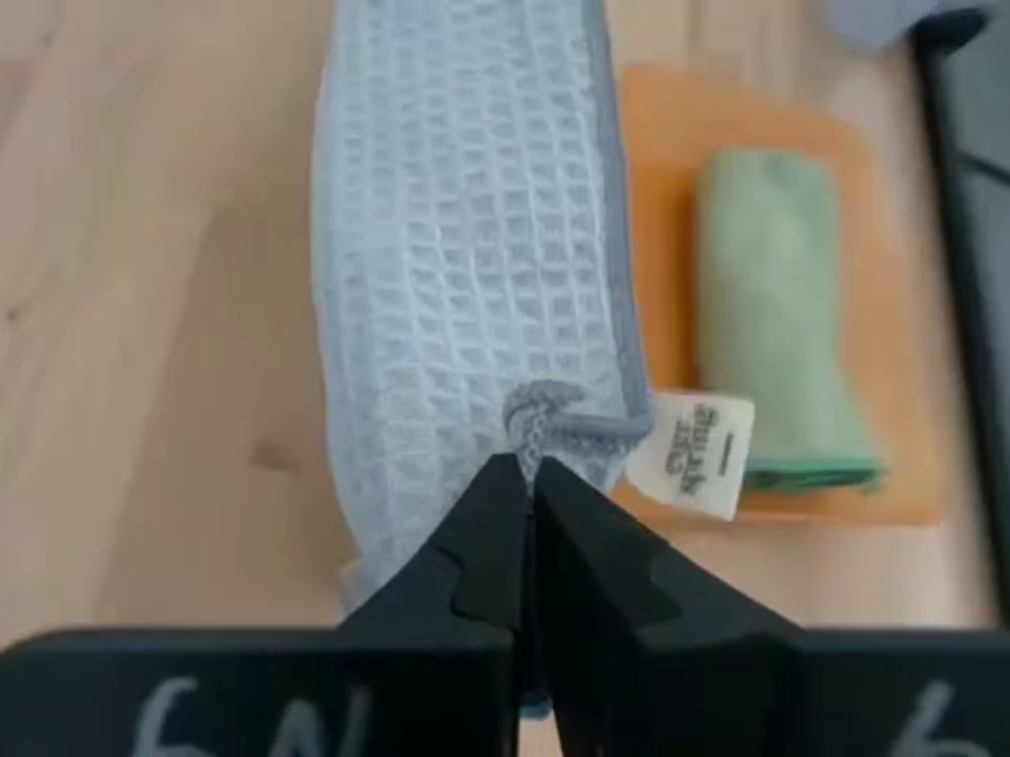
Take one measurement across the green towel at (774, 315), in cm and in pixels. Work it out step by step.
Actual span ≈ 21.3 cm
Opposite edges: (747, 150), (804, 490)
Span in pixels = sqrt((804 - 747)^2 + (490 - 150)^2) = 345 px
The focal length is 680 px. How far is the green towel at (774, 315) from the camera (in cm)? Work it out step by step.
Distance = focal length * actual span / span in pixels = 680 * 21.3 / 345 = 42.0 cm
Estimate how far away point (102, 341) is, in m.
0.305
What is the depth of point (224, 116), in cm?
35.8
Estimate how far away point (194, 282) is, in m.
0.327
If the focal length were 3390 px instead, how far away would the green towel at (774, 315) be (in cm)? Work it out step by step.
Distance = focal length * actual span / span in pixels = 3390 * 21.3 / 345 = 209.3 cm
